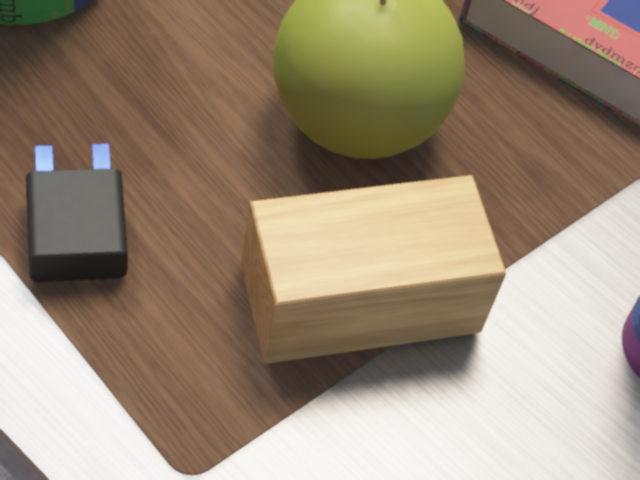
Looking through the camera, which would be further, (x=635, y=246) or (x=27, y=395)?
(x=635, y=246)

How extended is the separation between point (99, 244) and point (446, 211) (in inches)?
5.08

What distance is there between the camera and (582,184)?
62.2cm

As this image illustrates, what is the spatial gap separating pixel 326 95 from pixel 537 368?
13.2 centimetres

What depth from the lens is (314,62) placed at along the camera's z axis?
0.566 meters

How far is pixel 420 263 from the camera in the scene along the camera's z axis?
53.7 centimetres

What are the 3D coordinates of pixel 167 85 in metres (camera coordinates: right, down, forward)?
(-0.064, -0.064, 0.624)

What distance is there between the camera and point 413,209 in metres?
0.550

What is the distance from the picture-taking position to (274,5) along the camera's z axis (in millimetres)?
656

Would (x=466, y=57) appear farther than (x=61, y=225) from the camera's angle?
Yes

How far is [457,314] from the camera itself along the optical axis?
0.558 meters

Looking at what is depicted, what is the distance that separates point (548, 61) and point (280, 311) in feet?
0.652

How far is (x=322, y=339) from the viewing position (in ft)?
1.805

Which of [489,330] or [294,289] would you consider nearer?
[294,289]

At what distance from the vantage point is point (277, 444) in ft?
1.774

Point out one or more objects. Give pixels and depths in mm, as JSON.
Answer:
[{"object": "plug", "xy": [76, 220], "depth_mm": 559}]

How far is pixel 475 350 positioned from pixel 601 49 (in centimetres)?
14.8

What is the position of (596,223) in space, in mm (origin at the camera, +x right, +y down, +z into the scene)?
(114, -7, 614)
